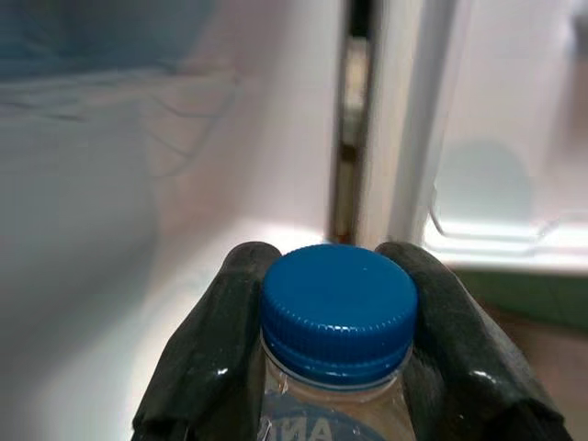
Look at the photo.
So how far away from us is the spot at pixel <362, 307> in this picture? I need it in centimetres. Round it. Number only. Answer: 6
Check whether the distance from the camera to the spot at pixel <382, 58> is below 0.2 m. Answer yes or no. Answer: no
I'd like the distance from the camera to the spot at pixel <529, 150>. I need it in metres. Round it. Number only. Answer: 0.32
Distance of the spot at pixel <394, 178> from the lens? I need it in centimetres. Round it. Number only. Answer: 32
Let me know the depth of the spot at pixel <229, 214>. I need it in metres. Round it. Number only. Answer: 0.38
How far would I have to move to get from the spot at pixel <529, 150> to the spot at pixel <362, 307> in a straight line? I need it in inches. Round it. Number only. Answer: 13
